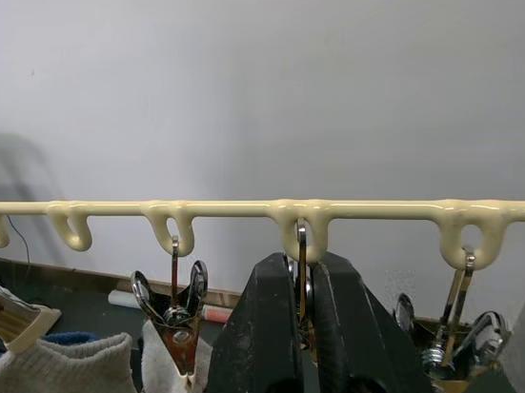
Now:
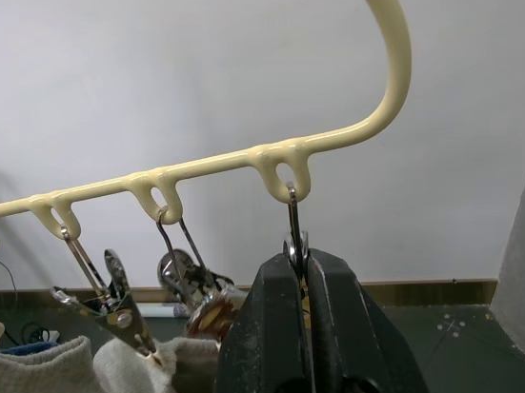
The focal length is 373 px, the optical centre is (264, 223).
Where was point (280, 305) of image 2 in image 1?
on the gripper
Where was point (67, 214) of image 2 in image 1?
moved
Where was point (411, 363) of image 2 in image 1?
on the gripper
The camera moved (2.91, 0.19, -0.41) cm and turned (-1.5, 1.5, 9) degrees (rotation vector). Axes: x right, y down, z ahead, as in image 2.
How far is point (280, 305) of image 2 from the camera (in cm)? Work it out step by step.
In image 1: it moves with the camera, so can't triangulate
Depth by eye ~ 7.2 cm
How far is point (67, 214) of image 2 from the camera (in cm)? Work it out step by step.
In image 1: it moved, so can't triangulate
Depth by eye ~ 14.3 cm
